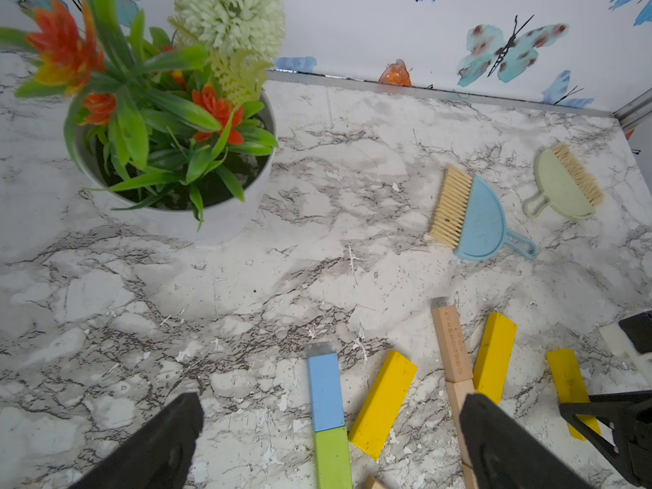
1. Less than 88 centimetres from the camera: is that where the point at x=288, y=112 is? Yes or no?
Yes.
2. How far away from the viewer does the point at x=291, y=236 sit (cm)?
It's 31.0 centimetres away.
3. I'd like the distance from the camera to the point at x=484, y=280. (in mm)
About 353 millimetres.
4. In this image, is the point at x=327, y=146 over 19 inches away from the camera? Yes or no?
No.
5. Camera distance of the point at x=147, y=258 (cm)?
Looks like 26.9 centimetres.
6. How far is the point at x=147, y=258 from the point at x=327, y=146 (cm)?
Just about 23.7 centimetres.
